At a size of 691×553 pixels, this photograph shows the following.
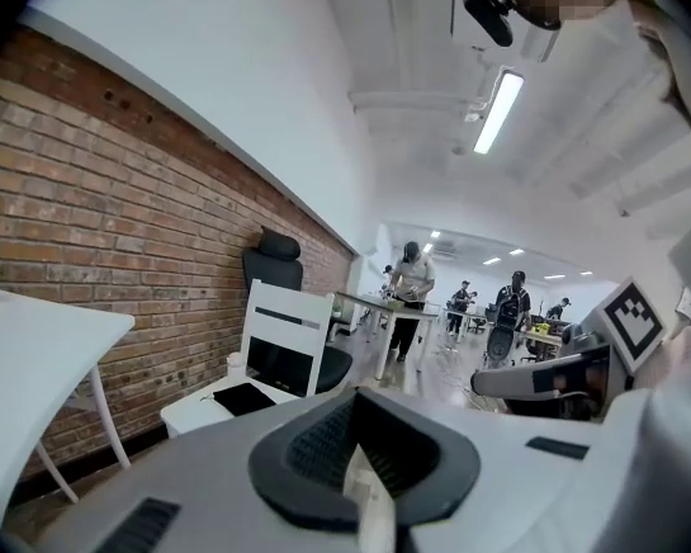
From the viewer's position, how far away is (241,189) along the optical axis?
0.94m

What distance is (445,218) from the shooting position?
290.6 centimetres

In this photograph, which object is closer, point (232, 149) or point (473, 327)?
point (232, 149)

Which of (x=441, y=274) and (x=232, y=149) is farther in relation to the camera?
(x=441, y=274)

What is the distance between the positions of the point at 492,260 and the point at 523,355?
3627 millimetres

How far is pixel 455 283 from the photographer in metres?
5.94

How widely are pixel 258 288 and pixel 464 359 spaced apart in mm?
3422

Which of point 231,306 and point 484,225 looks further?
point 484,225

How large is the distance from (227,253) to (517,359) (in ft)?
15.76

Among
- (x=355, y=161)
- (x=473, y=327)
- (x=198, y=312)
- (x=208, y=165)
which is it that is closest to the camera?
(x=208, y=165)

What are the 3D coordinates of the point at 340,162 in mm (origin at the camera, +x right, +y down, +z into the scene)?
(-55, -1108, 1730)

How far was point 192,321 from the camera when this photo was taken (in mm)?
774

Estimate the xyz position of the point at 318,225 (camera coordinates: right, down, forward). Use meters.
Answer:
(-0.266, -0.514, 1.880)

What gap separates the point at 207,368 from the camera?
860mm

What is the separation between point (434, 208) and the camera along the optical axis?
9.739 ft

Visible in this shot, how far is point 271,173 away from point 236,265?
554 mm

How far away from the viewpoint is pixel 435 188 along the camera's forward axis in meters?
2.98

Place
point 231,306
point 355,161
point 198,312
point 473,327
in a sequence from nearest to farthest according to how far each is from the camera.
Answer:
point 198,312
point 231,306
point 355,161
point 473,327

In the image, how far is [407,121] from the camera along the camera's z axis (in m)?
2.00

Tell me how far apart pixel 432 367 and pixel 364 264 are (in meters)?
1.93

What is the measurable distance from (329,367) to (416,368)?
1727 millimetres

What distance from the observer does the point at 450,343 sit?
146.85 inches

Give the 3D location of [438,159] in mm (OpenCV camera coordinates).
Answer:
(1453, -1902, 2636)
